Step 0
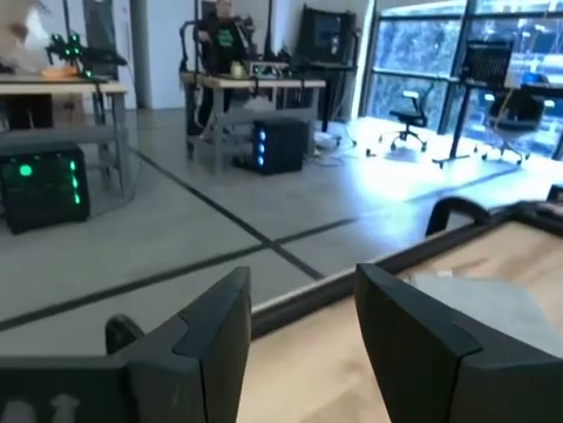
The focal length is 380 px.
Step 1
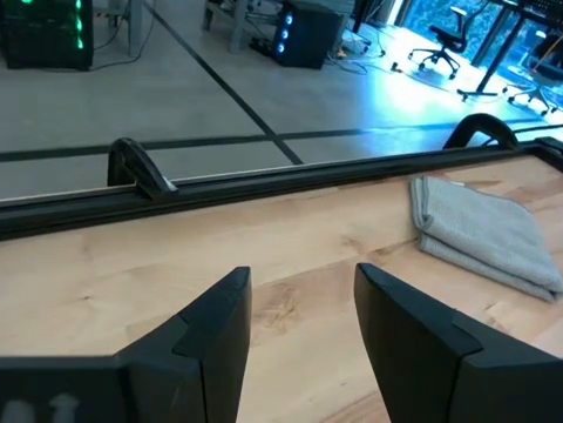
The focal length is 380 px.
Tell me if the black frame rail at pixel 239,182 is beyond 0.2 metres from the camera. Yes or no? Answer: Yes.
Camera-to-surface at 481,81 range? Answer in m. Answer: 4.15
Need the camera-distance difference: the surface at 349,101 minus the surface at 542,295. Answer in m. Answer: 2.63
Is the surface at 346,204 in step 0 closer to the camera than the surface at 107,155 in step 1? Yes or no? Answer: No.
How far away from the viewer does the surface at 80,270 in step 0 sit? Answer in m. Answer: 1.90
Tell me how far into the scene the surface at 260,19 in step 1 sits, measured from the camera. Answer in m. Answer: 3.31
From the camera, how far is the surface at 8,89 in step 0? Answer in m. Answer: 2.08
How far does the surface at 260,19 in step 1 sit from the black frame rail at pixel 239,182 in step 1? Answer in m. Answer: 3.38
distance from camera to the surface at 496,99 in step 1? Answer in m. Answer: 4.04
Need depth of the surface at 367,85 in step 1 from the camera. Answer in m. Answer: 3.45
